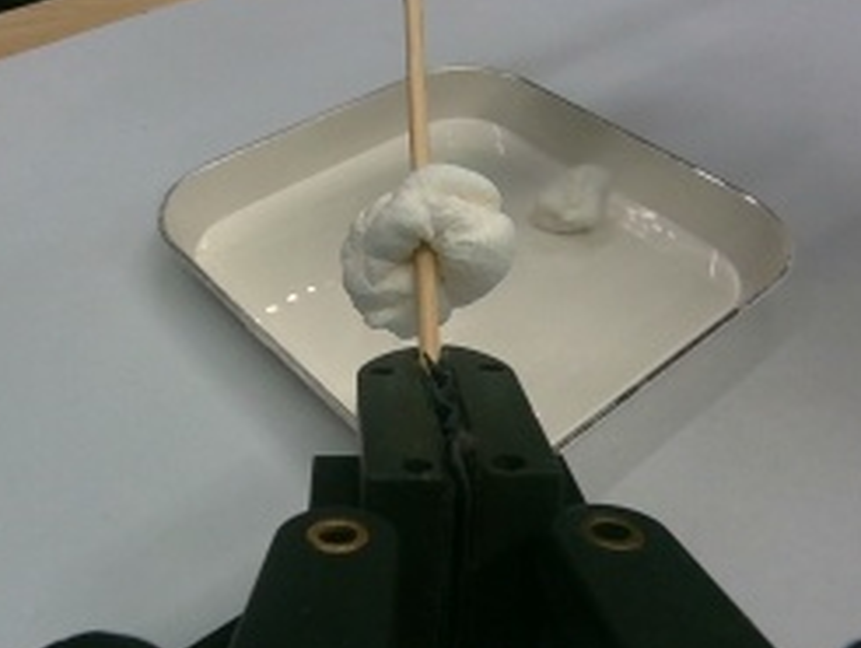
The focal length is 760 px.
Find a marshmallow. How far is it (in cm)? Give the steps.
Position in the image: (572, 201)
Endpoints: (537, 199), (603, 199)
Size in the image = 603 − 537 = 66 px
Physical size ≈ 2.2 cm
Distance from the camera = focal length × physical size ÷ size in the image = 760 × 2.2 ÷ 66 = 25.3 cm
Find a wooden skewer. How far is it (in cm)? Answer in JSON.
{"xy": [425, 260], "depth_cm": 14.3}
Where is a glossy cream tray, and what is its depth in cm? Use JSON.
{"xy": [617, 292], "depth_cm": 23.3}
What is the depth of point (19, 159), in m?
0.288
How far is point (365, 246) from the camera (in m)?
0.152
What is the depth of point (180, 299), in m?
0.237
